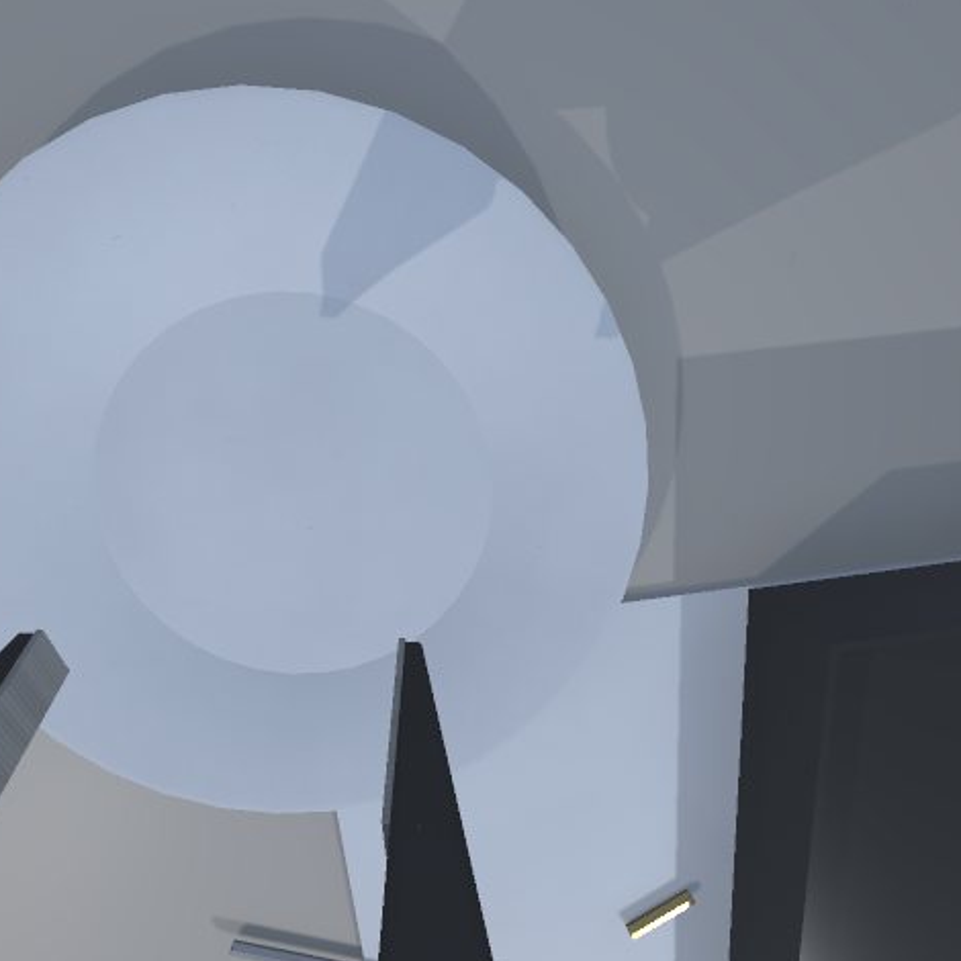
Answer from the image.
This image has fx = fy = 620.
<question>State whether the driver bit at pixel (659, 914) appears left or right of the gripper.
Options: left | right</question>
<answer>right</answer>
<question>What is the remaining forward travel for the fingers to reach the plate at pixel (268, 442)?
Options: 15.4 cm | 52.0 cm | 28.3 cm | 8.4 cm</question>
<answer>8.4 cm</answer>
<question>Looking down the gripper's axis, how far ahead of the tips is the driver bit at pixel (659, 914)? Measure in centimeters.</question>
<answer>1.3 cm</answer>
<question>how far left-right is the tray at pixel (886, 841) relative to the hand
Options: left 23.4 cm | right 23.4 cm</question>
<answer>right 23.4 cm</answer>
